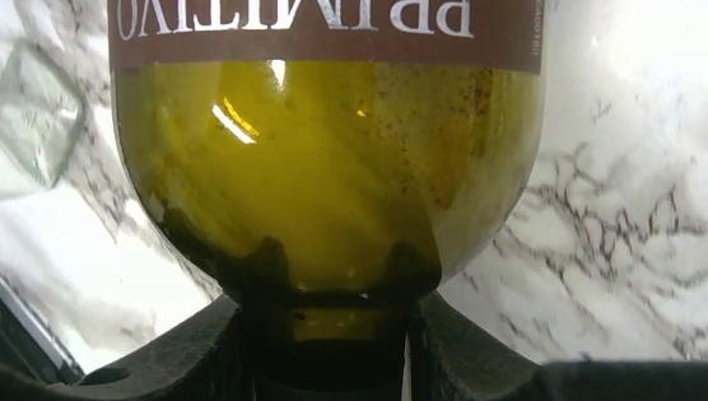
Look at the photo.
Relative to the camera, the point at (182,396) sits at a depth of 7 cm.
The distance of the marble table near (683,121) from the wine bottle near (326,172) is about 10 cm.
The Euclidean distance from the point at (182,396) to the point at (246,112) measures 4 cm.
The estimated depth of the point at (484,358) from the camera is 8 cm.
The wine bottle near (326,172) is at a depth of 8 cm.
